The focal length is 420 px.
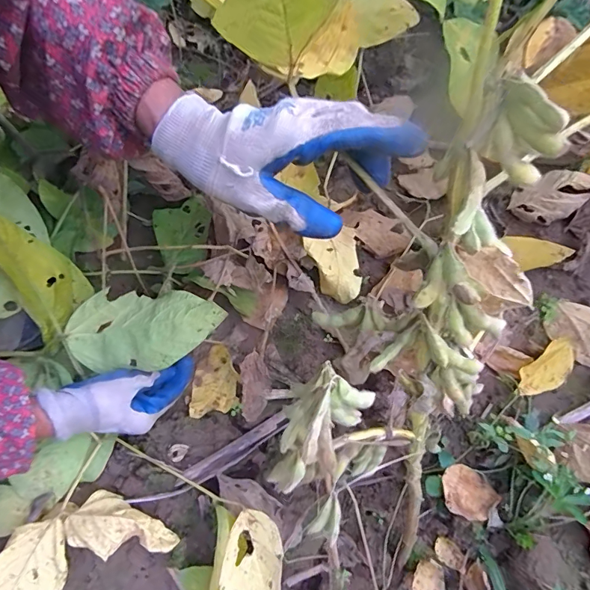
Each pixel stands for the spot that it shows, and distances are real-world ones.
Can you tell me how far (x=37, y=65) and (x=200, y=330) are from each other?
24.0 centimetres

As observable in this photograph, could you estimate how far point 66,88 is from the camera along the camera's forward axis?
0.981 ft

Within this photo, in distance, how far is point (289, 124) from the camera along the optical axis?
10.84 inches

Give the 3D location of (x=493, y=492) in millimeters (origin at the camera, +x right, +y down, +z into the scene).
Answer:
(210, 212, 458)

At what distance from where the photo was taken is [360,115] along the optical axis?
0.910 ft

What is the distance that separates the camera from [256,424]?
17.63 inches

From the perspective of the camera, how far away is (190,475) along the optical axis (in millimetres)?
402

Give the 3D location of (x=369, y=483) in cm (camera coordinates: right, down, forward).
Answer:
(8.1, 21.1, 46.5)

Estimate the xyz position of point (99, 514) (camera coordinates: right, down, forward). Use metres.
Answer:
(-0.182, 0.205, 0.364)

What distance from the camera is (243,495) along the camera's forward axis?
0.389 meters

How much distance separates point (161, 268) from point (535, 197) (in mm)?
495

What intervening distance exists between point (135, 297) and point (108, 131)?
0.176 metres

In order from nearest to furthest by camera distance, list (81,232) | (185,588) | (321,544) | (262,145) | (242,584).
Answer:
(262,145) < (242,584) < (185,588) < (321,544) < (81,232)

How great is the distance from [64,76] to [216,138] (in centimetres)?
11.8

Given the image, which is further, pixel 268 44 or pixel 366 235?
pixel 366 235

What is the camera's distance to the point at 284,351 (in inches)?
19.95

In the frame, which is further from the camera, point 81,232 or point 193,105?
point 81,232

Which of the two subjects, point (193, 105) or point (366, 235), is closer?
point (193, 105)

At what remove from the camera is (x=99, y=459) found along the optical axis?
1.361ft

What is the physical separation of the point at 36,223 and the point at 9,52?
224 mm

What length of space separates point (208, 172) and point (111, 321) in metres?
0.223

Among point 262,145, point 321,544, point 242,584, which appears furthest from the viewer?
point 321,544

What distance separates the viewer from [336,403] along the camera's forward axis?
25.6 centimetres
